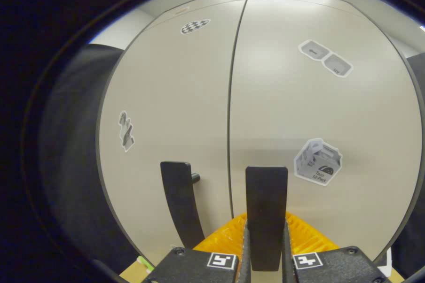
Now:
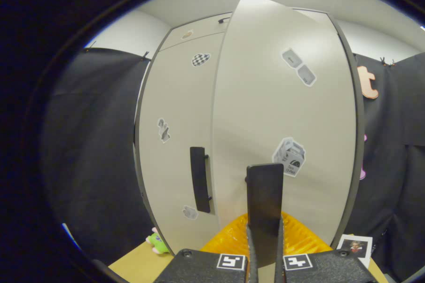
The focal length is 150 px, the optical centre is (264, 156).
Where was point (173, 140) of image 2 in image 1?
[141, 145]
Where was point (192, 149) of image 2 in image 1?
[167, 164]
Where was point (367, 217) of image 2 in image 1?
hidden
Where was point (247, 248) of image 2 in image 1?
on the gripper
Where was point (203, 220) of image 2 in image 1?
hidden
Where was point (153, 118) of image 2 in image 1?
[116, 112]
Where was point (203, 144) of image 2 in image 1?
[189, 153]
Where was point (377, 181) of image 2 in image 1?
hidden
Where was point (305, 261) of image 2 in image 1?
on the gripper
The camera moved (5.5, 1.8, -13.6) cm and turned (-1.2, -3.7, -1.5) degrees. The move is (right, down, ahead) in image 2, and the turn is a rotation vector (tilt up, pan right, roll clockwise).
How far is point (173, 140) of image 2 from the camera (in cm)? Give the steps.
Same point in image 1: (141, 145)
Lens distortion: too large to triangulate
Depth by eye ≈ 28.5 cm
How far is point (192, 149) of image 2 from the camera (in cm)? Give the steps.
Same point in image 1: (167, 164)
Lens distortion: too large to triangulate
Depth by eye ≈ 25.3 cm
